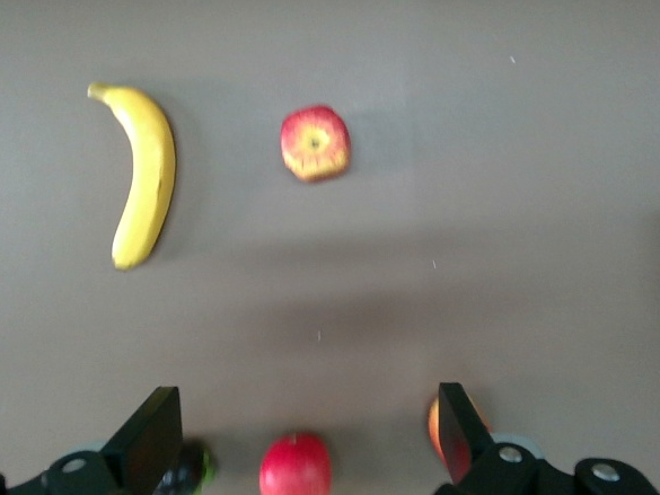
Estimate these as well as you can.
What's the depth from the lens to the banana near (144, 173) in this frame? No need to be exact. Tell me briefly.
Roughly 0.44 m from the viewpoint.
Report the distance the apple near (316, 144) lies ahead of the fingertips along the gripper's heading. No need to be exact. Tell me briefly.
Something like 0.25 m.
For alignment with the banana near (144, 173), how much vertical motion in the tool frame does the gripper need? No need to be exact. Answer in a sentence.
Nudge it 0.09 m up.
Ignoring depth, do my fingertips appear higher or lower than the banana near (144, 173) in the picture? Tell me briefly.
The fingertips are lower in the picture.
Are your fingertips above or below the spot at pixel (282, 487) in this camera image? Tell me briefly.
The fingertips appear above the spot at pixel (282, 487) in the camera image.
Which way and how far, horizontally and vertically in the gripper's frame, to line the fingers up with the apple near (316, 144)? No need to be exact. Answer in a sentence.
Move the gripper 0.01 m left and 0.12 m up.
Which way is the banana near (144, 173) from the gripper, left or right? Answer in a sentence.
I'd say left.
